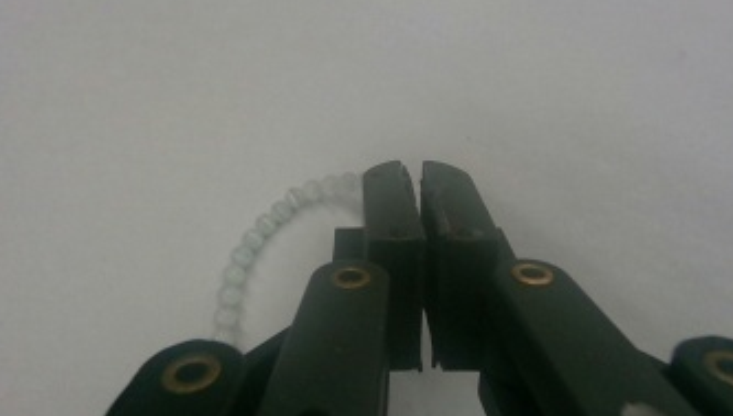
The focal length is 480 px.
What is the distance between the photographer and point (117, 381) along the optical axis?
0.401 ft

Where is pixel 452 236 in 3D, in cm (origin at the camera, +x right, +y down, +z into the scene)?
(1.4, 0.5, 7.8)

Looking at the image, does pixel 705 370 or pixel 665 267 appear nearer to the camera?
pixel 705 370

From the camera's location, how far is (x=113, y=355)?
0.13 meters

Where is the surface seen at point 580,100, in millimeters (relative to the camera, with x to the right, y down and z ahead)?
(70, -35, 155)

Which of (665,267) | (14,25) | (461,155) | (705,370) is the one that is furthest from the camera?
(14,25)

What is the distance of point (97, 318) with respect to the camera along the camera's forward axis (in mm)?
131

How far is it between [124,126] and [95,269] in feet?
0.17

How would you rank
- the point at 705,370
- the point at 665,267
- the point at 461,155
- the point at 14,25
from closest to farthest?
the point at 705,370 < the point at 665,267 < the point at 461,155 < the point at 14,25

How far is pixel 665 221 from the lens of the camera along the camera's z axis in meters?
0.13

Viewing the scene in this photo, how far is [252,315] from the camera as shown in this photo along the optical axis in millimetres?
127

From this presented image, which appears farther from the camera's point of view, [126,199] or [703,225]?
[126,199]

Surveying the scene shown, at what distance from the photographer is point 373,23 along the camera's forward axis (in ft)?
0.60

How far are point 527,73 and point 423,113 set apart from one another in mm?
40

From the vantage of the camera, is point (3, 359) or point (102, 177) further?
point (102, 177)

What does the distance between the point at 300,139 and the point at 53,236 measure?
3.13 inches

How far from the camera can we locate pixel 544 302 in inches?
2.63

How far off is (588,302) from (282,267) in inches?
3.40

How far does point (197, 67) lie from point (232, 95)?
0.071ft

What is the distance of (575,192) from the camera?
138 mm

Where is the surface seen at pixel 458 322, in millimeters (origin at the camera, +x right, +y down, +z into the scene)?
(16, 19, 80)

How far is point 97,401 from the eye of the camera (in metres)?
0.12

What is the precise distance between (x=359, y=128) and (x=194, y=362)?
10.8 centimetres
